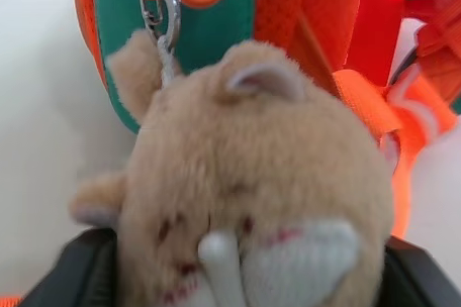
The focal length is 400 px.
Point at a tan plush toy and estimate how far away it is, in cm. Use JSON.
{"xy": [248, 206], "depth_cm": 7.6}
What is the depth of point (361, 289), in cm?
7.5
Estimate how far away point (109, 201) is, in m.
0.09
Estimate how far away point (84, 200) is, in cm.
9.0
